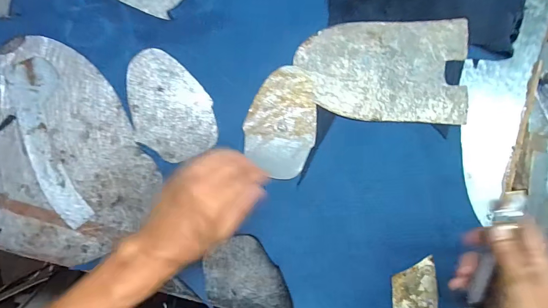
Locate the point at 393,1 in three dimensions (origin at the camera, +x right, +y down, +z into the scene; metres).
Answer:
(0.168, -0.215, 0.479)

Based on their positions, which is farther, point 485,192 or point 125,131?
point 485,192

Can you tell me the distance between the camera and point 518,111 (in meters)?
0.506

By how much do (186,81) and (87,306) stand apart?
10.91 inches

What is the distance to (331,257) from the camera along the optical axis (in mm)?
456

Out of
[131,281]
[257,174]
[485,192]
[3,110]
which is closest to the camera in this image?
[131,281]

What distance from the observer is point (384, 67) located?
47.6 cm

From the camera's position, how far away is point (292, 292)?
433 mm

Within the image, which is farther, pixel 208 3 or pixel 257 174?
pixel 208 3

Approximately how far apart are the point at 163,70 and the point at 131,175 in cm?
14.2

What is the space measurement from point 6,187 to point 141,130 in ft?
0.567

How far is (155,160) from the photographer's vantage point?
1.441 feet

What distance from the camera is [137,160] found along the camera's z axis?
17.22 inches

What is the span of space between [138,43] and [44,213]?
0.796 ft

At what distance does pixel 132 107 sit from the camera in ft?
1.431

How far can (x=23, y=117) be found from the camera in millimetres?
417

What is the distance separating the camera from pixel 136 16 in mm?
435

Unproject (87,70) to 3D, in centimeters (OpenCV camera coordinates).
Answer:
(-23.7, -10.5, 43.0)

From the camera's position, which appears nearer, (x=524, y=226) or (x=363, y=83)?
(x=524, y=226)

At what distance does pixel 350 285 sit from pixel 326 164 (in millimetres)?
166

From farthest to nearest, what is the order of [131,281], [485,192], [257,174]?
[485,192] → [257,174] → [131,281]

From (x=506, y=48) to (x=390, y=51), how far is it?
0.171 meters

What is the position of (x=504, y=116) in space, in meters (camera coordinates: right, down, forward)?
(0.344, -0.056, 0.507)
